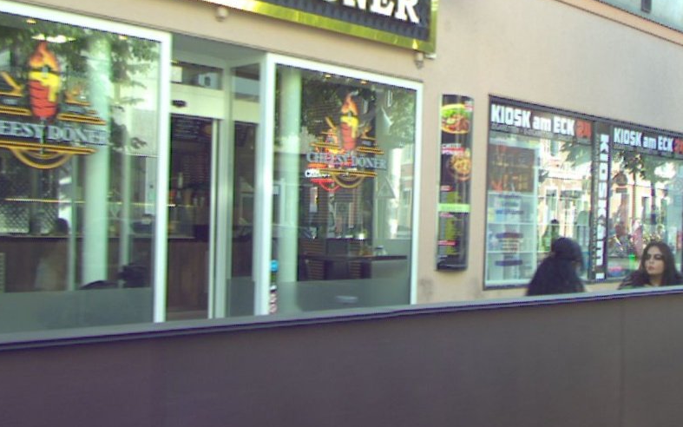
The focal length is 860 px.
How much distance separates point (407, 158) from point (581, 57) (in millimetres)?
3717

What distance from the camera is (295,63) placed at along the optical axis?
8564 mm

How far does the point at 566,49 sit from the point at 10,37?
7.30 meters

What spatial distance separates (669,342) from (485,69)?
6.70 meters

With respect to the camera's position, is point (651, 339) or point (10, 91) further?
point (10, 91)

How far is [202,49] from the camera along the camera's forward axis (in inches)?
328

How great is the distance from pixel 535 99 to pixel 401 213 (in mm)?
2653

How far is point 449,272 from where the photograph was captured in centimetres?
1019

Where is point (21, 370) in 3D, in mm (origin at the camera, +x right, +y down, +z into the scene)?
(-2427, 1141, 6297)

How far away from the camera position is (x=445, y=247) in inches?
395

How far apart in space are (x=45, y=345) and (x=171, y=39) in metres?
2.99

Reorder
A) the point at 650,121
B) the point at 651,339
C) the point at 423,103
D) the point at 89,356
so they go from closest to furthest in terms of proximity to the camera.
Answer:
the point at 651,339 < the point at 89,356 < the point at 423,103 < the point at 650,121

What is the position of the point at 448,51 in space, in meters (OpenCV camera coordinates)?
(1.19, -1.78, 10.06)

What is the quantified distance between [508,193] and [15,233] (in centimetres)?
603

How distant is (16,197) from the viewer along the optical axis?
9.84 m

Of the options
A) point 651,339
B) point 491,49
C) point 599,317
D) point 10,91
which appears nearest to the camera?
point 599,317

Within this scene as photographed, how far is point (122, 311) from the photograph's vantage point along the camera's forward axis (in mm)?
7063

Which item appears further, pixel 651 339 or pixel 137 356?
pixel 137 356

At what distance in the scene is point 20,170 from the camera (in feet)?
37.7

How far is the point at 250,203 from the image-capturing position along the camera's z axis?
1234 centimetres

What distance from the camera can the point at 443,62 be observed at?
1000cm

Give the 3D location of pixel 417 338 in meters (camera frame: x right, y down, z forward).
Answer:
(0.82, 1.34, 9.70)

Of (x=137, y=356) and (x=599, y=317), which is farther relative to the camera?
(x=137, y=356)
